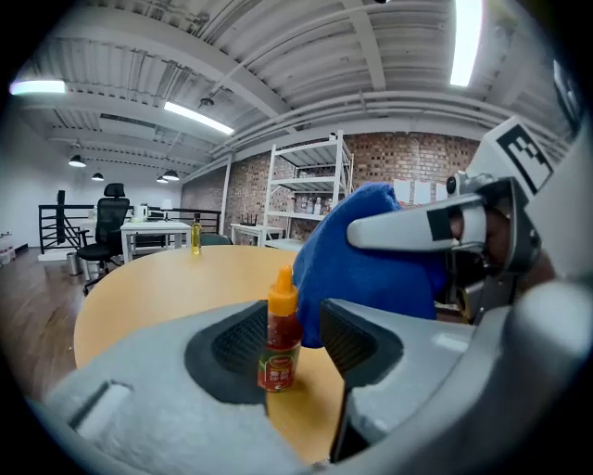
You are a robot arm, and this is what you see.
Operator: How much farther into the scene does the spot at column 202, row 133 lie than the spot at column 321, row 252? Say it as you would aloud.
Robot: two hundred twenty-seven centimetres
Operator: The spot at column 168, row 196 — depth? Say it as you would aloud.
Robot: four hundred thirty-four centimetres
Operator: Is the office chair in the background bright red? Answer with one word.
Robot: No
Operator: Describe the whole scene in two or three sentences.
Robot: A gripper's jaws are on either side of a small red bottle with an orange cap at a round, light wooden table, while another gripper holds a blue cloth nearby. A bottle of yellowish liquid stands toward the far side of the table. Behind it is a large room with a black office chair, white shelves, a brick wall and a white ceiling with exposed pipes and lights.
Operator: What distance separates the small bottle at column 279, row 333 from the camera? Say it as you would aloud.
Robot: twelve centimetres
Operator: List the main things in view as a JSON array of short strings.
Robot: ["round wooden table", "red bottle with orange cap", "bottle of yellowish liquid", "blue cloth", "gripper jaws", "second gripper", "black office chair", "white desk", "white shelves", "brick wall", "ceiling lights"]
